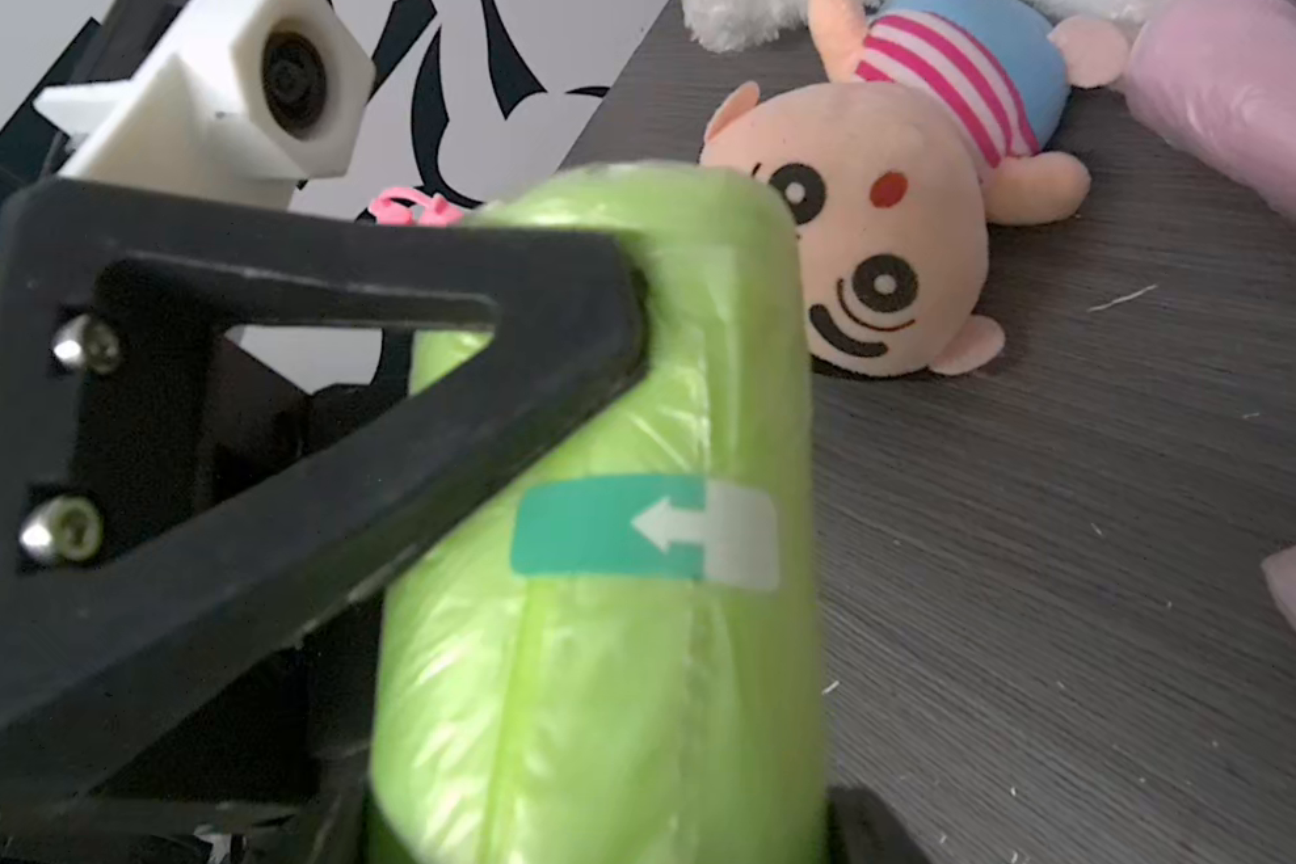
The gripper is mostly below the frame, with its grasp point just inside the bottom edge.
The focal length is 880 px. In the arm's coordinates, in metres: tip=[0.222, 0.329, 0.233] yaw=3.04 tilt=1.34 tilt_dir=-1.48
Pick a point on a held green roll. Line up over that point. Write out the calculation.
Held green roll: pixel (598, 624)
Spot straight below the gripper: below the picture
Error right in the picture ≈ 0.013 m
Error up in the picture ≈ 0.010 m
Picture right, in the arm's axes = (cos(yaw), sin(yaw)) = (cos(3.04), sin(3.04)) = (-0.995, 0.101)
Picture up, in the arm's axes = (-sin(yaw), cos(yaw)) = (-0.101, -0.995)
Move = error right × picture right + error up × picture up = 0.013 × (-0.995, 0.101) + 0.010 × (-0.101, -0.995) = (-0.014, -0.009) m
Goal = tip + move = (0.222, 0.329) + (-0.014, -0.009) = (0.208, 0.320) m
Distance to move = √((-0.014)² + (-0.009)²) = 0.017 m
Lined up already (within 0.02 m)? 0.017 < 0.02, so yes
